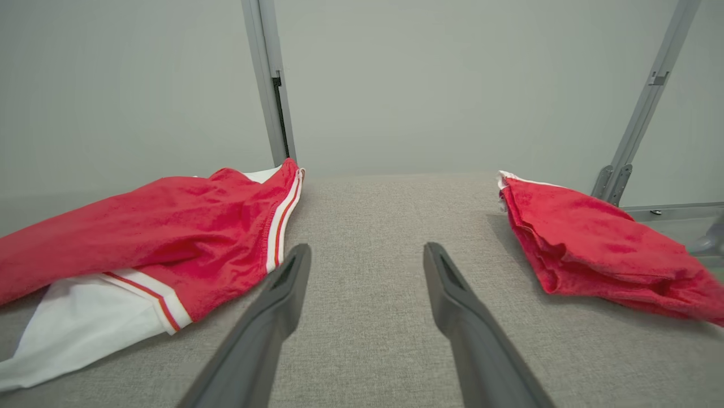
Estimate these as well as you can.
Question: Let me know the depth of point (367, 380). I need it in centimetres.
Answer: 18 cm

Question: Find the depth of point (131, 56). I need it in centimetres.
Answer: 63 cm

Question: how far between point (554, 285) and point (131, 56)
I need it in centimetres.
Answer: 92 cm

